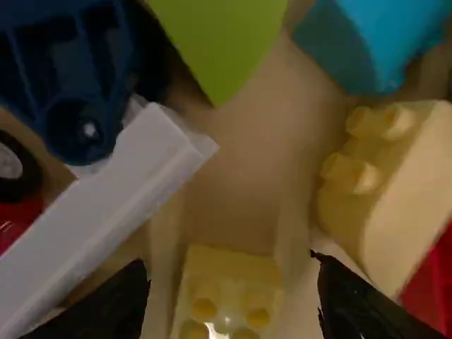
**The gripper should point straight at the sloped pale yellow block at pixel (x=385, y=197). How far must it move in each in-plane direction? I need it in inches. Leave out the unit. Count left and up as positive.**
-1.5, 1.5

